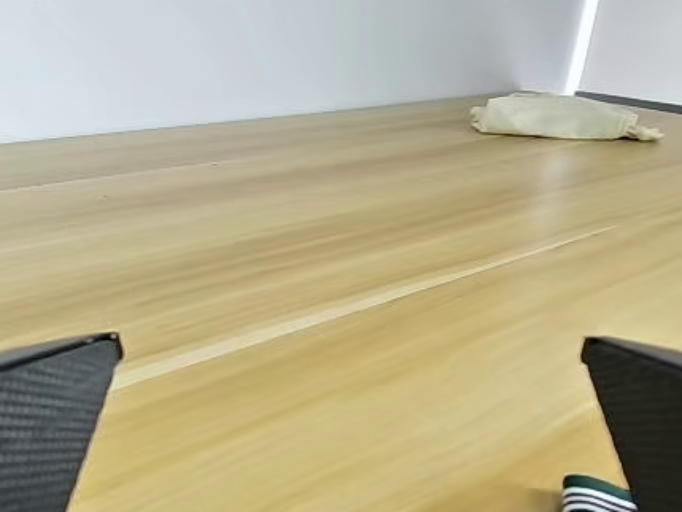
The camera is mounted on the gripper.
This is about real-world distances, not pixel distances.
Euclidean the spot at (x=26, y=56)–the spot at (x=329, y=469) = 55.8 cm
the spot at (x=641, y=11) depth value = 80.2 cm
farther one between the spot at (x=329, y=469) and the spot at (x=487, y=88) = The spot at (x=487, y=88)
